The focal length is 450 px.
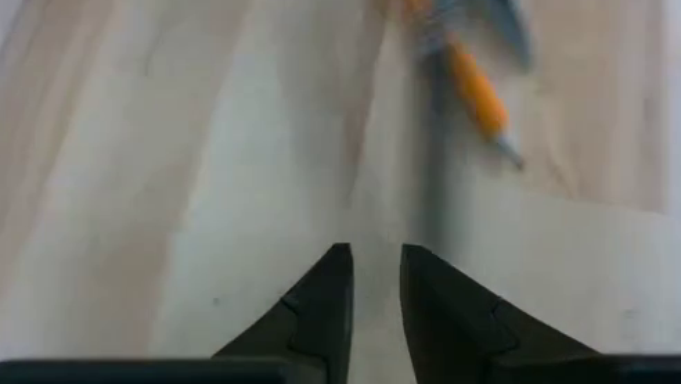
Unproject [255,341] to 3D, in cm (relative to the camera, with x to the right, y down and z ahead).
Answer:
(-1.2, 2.1, 6.2)

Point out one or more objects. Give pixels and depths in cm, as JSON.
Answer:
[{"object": "pencil", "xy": [454, 61], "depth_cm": 13.6}]

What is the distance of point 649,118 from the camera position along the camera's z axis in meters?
0.131

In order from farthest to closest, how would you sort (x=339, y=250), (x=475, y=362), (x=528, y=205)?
(x=528, y=205) > (x=339, y=250) > (x=475, y=362)

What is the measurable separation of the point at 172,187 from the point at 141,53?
48 mm

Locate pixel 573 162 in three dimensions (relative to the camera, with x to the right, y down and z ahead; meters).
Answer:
(0.067, -0.008, 0.128)

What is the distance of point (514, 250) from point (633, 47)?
76mm

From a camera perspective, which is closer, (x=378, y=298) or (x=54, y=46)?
(x=378, y=298)

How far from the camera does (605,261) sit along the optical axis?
0.120m

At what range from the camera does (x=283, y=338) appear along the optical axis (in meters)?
0.063

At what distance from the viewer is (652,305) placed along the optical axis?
0.116 metres

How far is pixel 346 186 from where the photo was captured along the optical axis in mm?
130

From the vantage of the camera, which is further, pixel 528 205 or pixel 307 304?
pixel 528 205

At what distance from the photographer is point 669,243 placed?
0.120m

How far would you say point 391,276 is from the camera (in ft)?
0.402

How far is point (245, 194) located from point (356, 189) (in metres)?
0.032

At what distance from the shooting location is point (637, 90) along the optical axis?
13.3cm

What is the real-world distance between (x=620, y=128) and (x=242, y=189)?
11.2cm
